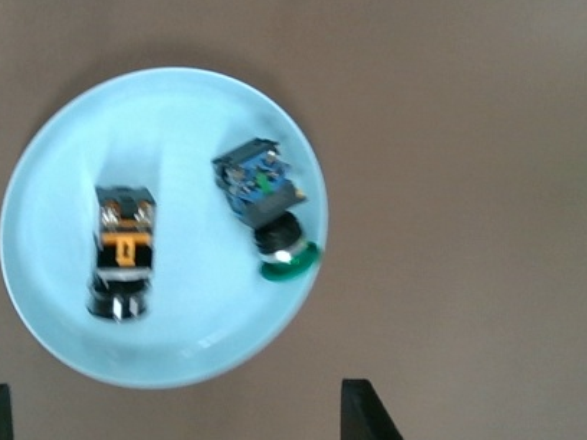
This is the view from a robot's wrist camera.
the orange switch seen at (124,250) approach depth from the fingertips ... 4.8 inches.
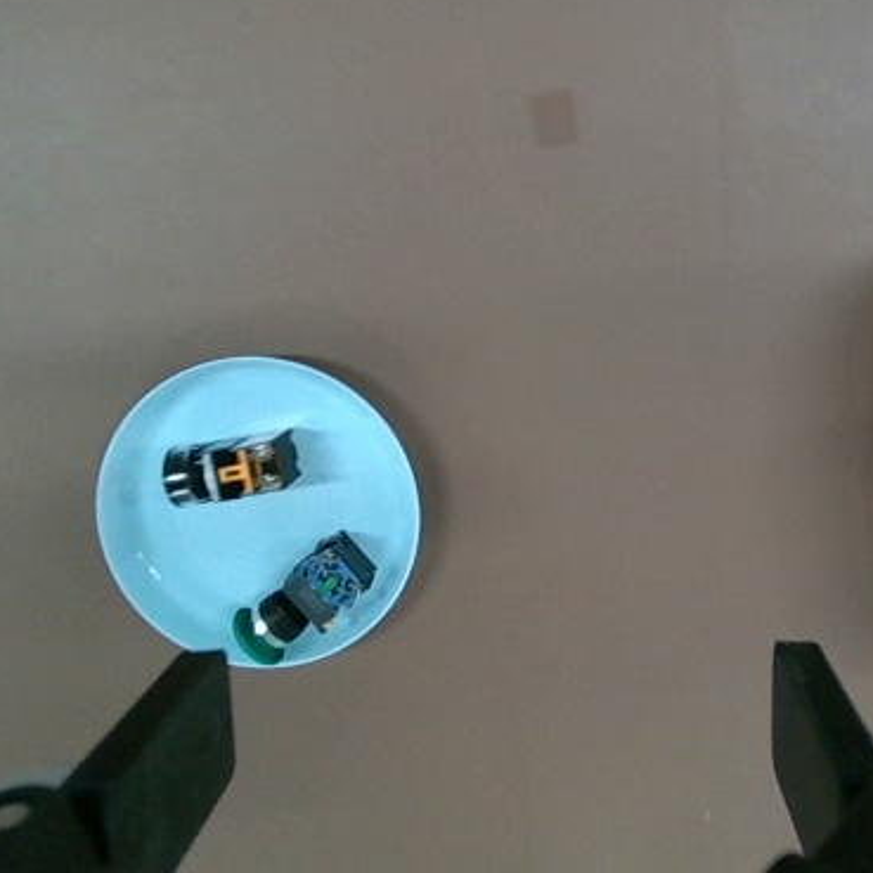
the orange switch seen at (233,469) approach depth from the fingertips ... 13.2 inches.
